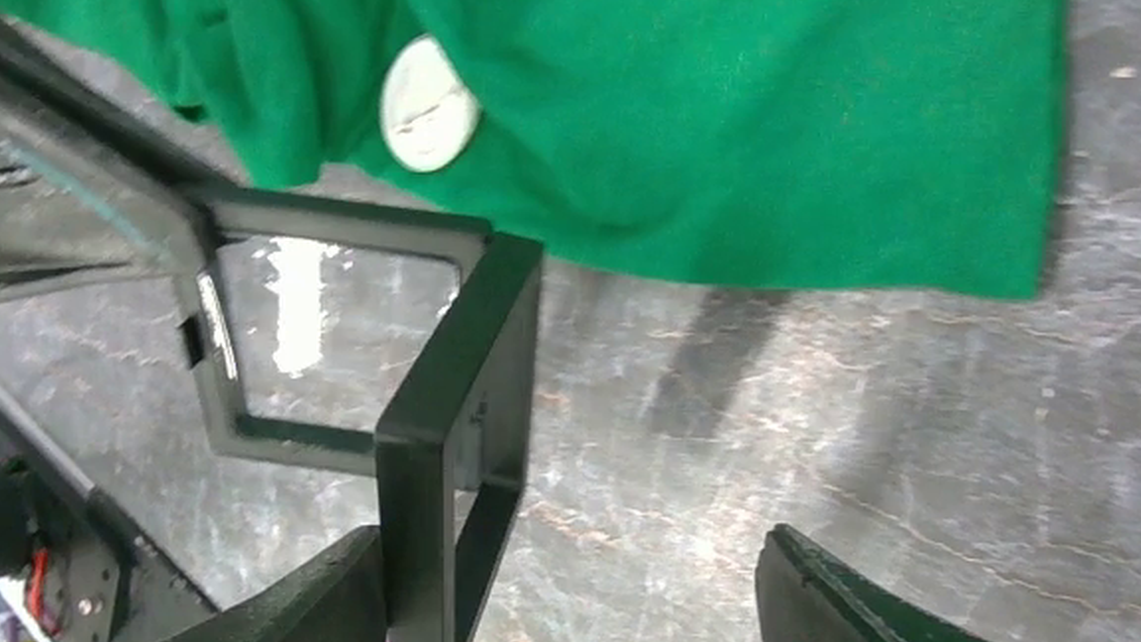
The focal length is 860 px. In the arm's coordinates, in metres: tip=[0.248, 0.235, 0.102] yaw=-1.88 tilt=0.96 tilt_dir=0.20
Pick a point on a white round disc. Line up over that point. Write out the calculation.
White round disc: pixel (430, 113)
Where the gripper would land: (780, 479)
Gap right in the image ≈ -0.116 m
Gap up in the image ≈ 0.111 m
Image right, in the arm's axes = (cos(yaw), sin(yaw)) = (cos(-1.88), sin(-1.88)) = (-0.304, -0.953)
Image up, in the arm's axes = (-sin(yaw), cos(yaw)) = (0.953, -0.304)
Move = gap right × image right + gap up × image up = -0.116 × (-0.304, -0.953) + 0.111 × (0.953, -0.304) = (0.141, 0.077) m
Target = tip + move = (0.248, 0.235) + (0.141, 0.077) = (0.389, 0.312) m
Length of the move = √(0.141² + 0.077²) = 0.161 m
Lined up before the move (within 0.02 m)? 0.161 ≥ 0.02, so no
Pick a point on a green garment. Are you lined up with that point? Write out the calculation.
Green garment: pixel (775, 125)
Where the gripper would land: (780, 479)
Gap right in the image ≈ 0.001 m
Gap up in the image ≈ 0.089 m
Image right, in the arm's axes = (cos(yaw), sin(yaw)) = (cos(-1.88), sin(-1.88)) = (-0.304, -0.953)
Image up, in the arm's axes = (-sin(yaw), cos(yaw)) = (0.953, -0.304)
Move = gap right × image right + gap up × image up = 0.001 × (-0.304, -0.953) + 0.089 × (0.953, -0.304) = (0.085, -0.028) m
Target = tip + move = (0.248, 0.235) + (0.085, -0.028) = (0.333, 0.207) m
Length of the move = √(0.085² + (-0.028)²) = 0.089 m
Lined up (within 0.02 m)? 0.089 ≥ 0.02, so no
